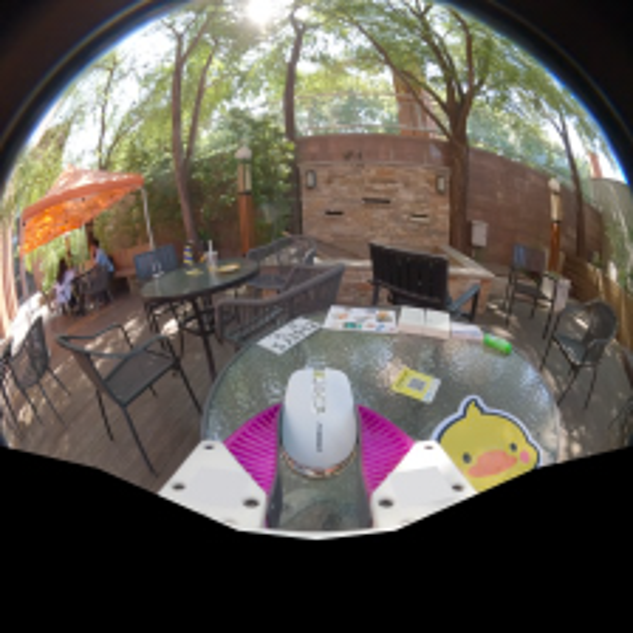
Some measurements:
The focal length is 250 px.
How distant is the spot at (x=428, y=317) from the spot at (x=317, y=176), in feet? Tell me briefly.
Close to 13 ft.
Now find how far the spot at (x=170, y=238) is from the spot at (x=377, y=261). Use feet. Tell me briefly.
approx 14 ft
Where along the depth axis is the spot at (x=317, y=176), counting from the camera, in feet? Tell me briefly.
Maybe 12 ft.
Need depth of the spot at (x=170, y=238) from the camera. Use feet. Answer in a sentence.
Its depth is about 13 ft.
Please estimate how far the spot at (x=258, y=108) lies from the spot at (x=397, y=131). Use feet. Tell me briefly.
Just about 8 ft.
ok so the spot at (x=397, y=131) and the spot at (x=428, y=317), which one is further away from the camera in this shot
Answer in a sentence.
My answer is the spot at (x=397, y=131).
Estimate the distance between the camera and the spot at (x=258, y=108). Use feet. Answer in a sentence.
The spot at (x=258, y=108) sits about 10 ft away.
